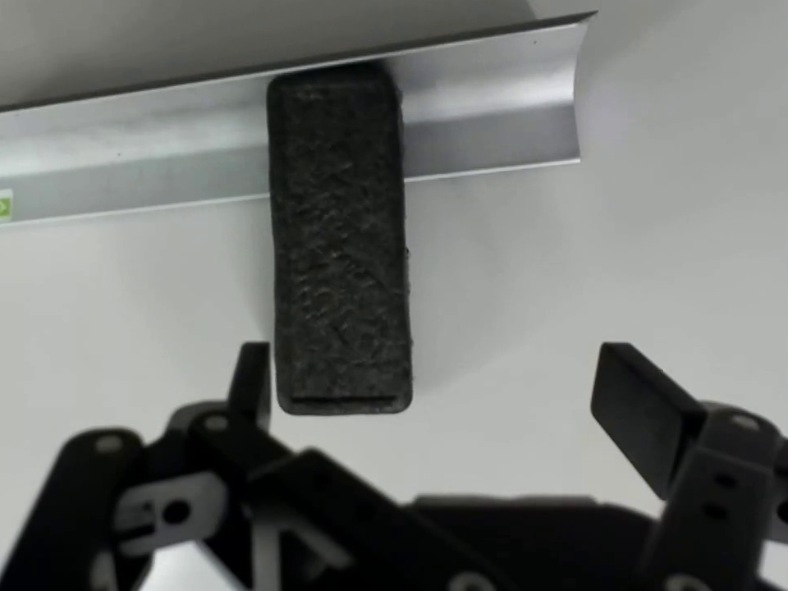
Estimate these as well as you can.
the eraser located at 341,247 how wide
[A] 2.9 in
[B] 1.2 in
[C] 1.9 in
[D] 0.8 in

C

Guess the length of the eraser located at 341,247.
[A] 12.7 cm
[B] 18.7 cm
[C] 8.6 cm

A

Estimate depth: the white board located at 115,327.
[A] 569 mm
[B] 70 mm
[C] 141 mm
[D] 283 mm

D

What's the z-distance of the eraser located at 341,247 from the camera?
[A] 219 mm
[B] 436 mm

A

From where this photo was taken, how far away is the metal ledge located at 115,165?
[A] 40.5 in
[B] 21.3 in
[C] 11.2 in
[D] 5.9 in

C

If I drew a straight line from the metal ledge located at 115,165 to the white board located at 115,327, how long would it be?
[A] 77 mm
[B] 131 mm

A

